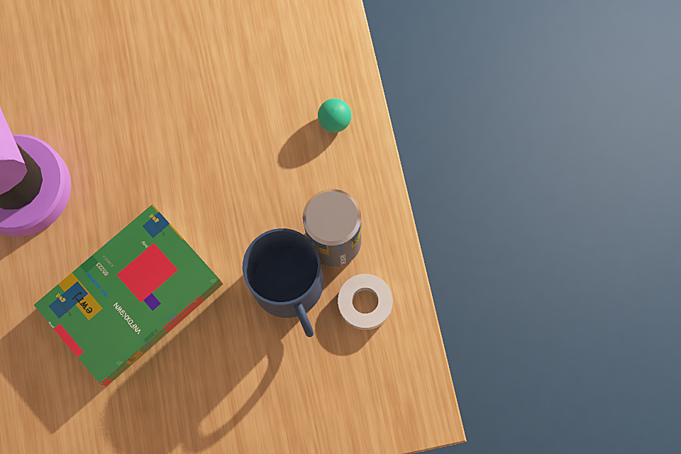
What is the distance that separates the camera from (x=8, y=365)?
1196 millimetres

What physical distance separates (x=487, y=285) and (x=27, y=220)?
103.7 cm

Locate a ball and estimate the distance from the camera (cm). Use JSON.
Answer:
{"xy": [334, 115], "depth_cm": 122.1}

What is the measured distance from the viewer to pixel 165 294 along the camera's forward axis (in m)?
1.180

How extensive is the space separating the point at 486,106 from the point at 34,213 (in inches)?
44.38

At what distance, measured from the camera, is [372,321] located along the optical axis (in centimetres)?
117.9

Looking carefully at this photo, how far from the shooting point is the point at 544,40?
2.106 metres

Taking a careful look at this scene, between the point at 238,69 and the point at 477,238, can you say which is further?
the point at 477,238

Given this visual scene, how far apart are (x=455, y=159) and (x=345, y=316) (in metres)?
0.929

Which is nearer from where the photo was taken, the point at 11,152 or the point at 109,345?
the point at 11,152

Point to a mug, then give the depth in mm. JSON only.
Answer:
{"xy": [284, 274], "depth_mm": 1211}

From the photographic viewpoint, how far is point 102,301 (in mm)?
1179

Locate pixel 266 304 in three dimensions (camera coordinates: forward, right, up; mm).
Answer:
(1133, -85, -89)

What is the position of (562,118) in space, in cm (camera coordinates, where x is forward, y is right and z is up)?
(206.2, 46.4, 22.6)

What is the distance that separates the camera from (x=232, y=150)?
1256 mm

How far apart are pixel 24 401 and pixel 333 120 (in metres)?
0.506

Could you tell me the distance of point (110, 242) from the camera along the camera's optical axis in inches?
47.13

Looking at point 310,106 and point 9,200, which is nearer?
point 9,200

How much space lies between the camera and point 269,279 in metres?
1.210
